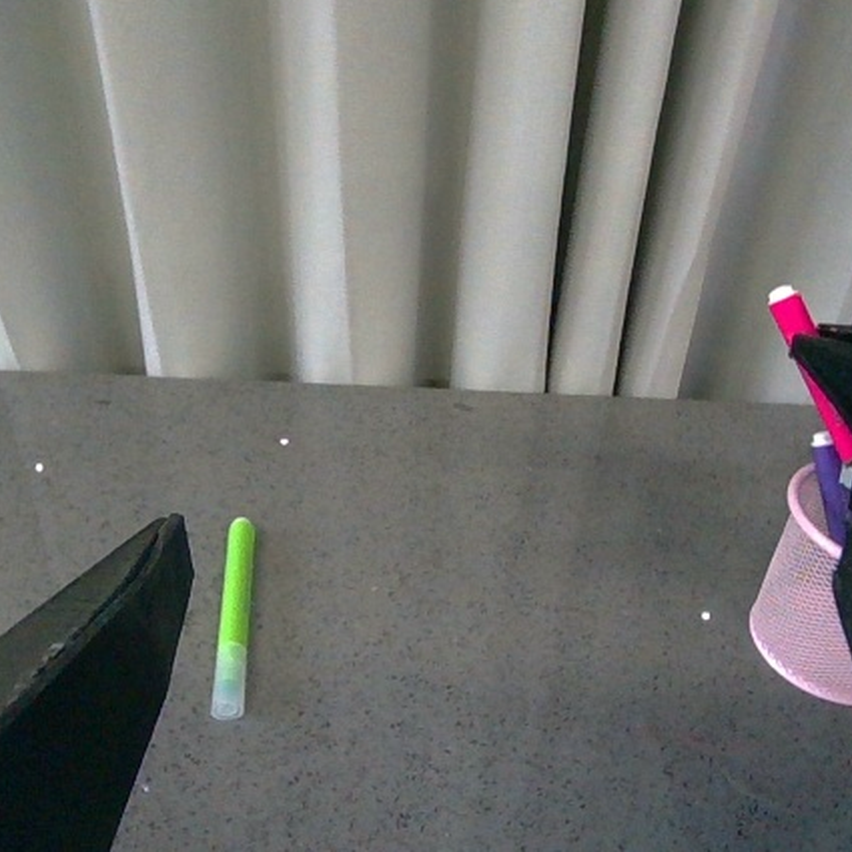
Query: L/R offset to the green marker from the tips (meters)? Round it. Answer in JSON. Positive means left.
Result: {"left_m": 0.12}
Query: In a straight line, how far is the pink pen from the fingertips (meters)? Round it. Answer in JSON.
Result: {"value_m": 0.27}
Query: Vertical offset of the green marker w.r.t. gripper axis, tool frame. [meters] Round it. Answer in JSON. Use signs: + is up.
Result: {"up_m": -0.26}
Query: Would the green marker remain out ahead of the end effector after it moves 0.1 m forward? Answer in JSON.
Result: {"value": true}
